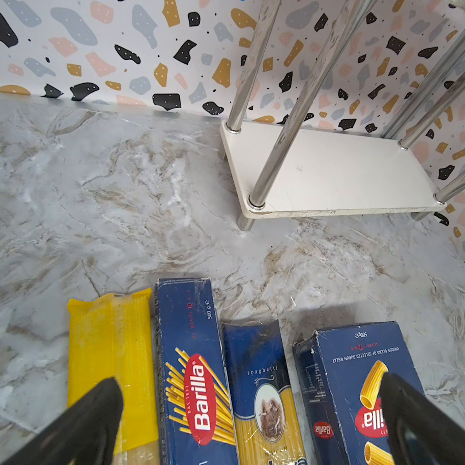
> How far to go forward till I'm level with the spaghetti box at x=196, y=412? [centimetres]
10.6 centimetres.
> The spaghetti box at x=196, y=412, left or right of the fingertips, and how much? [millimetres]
59 millimetres to the left.
